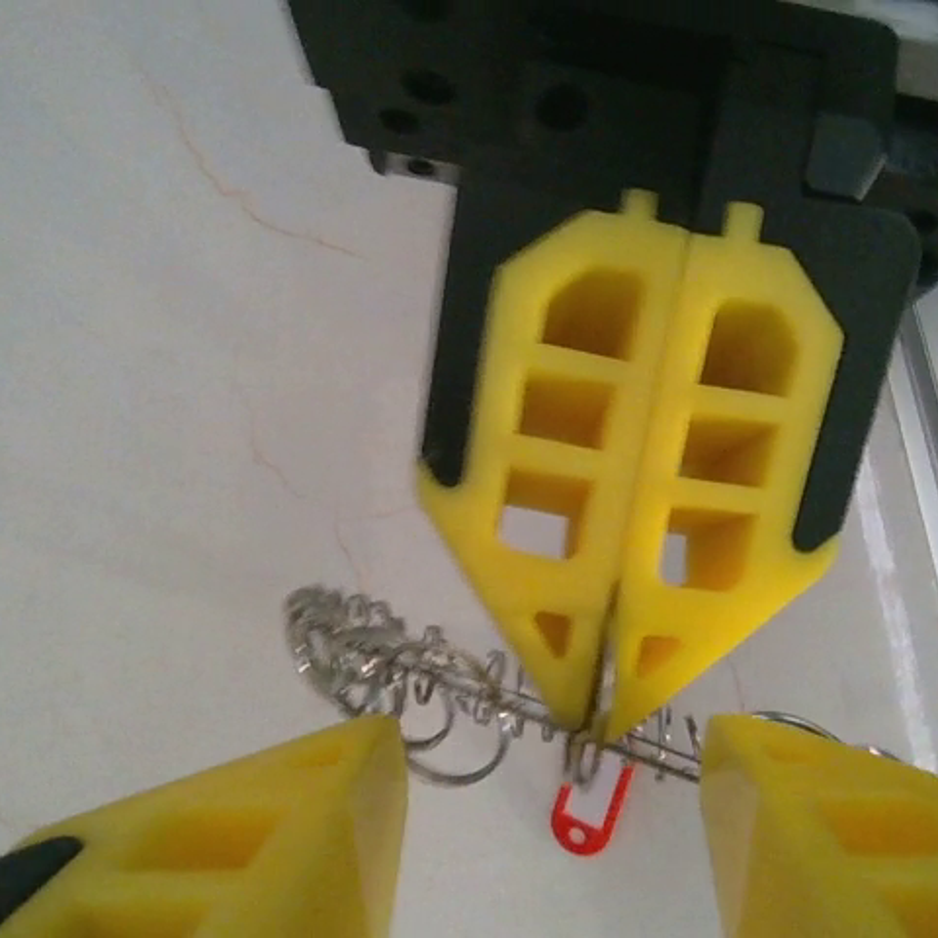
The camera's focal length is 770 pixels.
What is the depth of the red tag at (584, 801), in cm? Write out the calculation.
True size ≈ 2.1 cm
Edges: (560, 793), (617, 812)
Apparent size = √((617 - 560)² + (812 - 793)²) = 60 px
Depth = focal length × true size / apparent size = 770 × 2.1 / 60 = 26.9 cm
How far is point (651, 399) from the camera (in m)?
0.087
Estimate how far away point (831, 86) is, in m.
0.084
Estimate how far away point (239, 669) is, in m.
0.300
